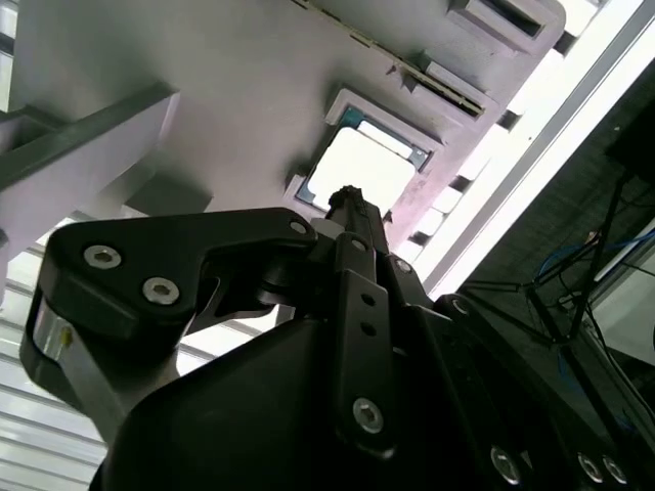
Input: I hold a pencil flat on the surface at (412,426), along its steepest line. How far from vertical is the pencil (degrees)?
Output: 11
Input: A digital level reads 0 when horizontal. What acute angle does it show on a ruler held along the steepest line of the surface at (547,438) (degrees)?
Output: 82
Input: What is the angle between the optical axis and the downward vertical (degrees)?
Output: 34
